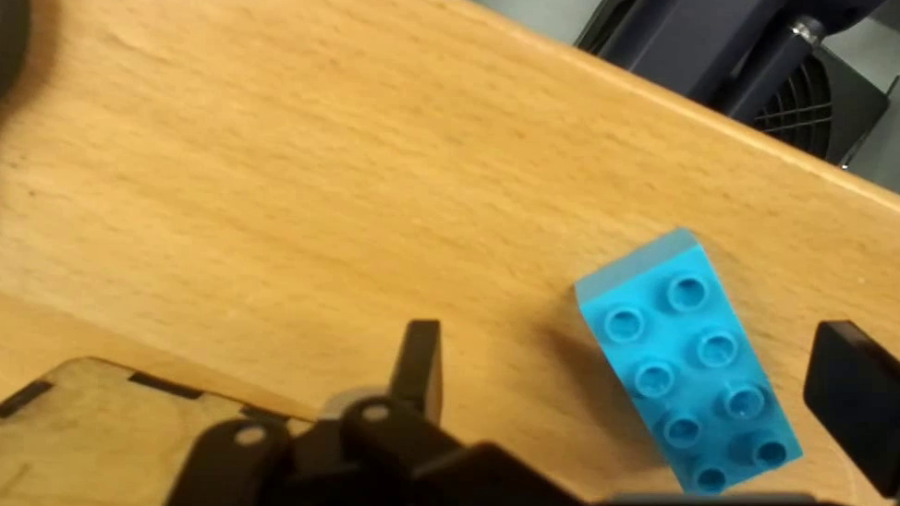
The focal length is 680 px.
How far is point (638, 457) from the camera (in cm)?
19.7
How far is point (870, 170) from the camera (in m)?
0.30
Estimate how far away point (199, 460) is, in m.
0.10
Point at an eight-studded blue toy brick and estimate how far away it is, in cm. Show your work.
Pixel: (683, 366)
Opposite edges: (629, 254), (742, 481)
Span in the image = √((742 − 629)² + (481 − 254)²) = 254 px
Physical span ≈ 6.5 cm
Depth = focal length × physical span ÷ span in the image = 680 × 6.5 ÷ 254 = 17.4 cm
